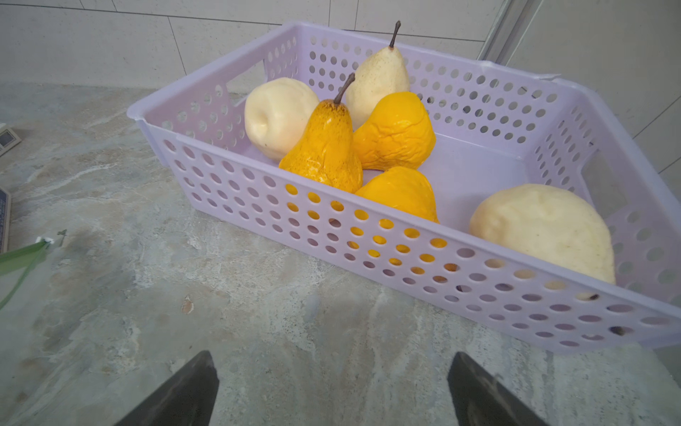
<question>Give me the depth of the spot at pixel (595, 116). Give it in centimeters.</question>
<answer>20.9cm</answer>
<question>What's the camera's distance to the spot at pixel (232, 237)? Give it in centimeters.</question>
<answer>20.4cm</answer>
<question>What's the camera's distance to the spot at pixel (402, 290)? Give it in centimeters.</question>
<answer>17.7cm</answer>
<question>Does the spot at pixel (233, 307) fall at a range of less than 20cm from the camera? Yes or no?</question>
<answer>yes</answer>
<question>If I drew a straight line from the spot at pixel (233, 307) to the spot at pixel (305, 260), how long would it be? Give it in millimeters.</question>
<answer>61mm</answer>
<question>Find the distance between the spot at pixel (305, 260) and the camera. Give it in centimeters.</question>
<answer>19.5cm</answer>
